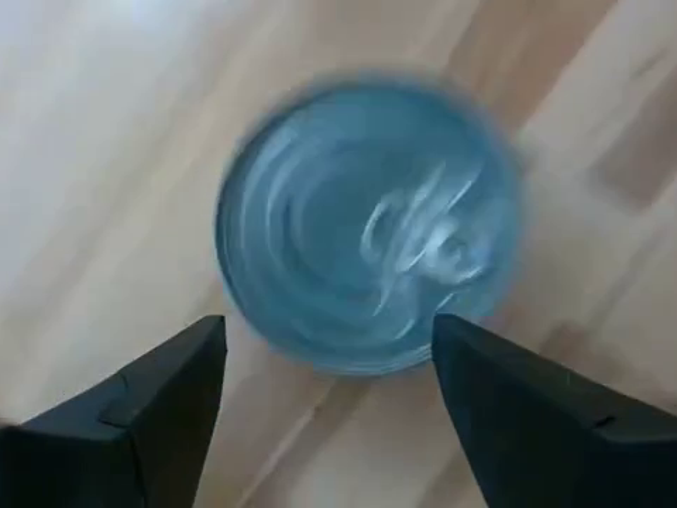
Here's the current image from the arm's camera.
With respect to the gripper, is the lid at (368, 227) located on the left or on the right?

right

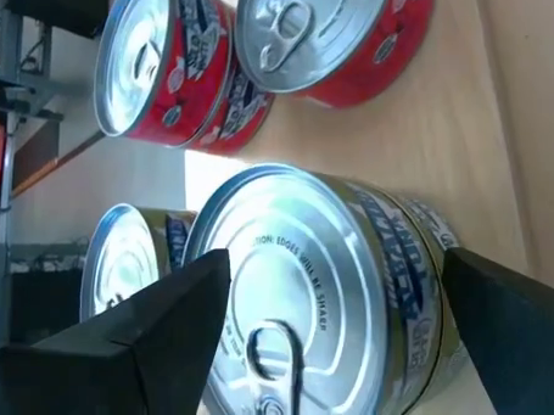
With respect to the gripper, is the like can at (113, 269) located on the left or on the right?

left

